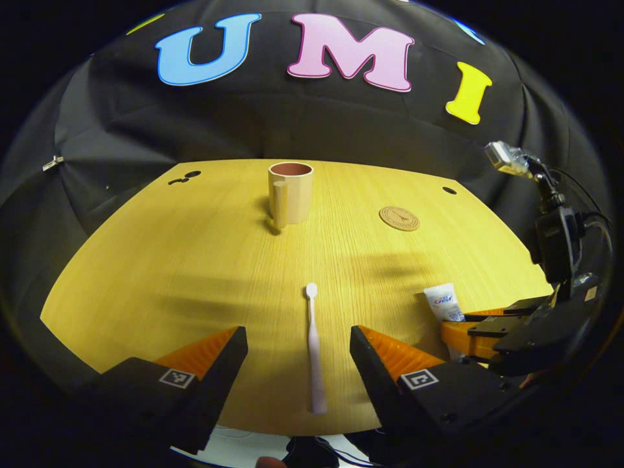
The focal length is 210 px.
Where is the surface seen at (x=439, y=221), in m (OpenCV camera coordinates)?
(0.288, -0.034, 0.409)

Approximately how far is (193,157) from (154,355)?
689 mm

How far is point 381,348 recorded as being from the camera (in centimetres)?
10.5

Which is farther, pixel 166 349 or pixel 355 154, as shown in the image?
pixel 355 154

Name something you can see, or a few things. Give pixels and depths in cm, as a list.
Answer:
- toothbrush (312, 351): 17.9 cm
- tabletop (158, 260): 26.0 cm

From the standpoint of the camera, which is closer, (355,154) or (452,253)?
(452,253)

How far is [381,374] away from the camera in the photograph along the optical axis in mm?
78

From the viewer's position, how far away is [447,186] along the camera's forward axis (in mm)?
604

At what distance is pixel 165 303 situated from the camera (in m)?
0.204

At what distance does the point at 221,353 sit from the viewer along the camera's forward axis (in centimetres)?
9.3

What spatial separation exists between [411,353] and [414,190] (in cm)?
53.6

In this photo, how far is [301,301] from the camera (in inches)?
9.26

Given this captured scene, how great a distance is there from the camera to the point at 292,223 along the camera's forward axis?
1.178ft

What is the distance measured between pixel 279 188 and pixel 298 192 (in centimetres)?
4.9

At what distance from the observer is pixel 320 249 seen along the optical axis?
12.35 inches

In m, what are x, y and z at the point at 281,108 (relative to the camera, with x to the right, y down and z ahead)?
(-0.080, -0.411, 0.498)

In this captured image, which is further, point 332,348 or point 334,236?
point 334,236

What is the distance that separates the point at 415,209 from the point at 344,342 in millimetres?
375
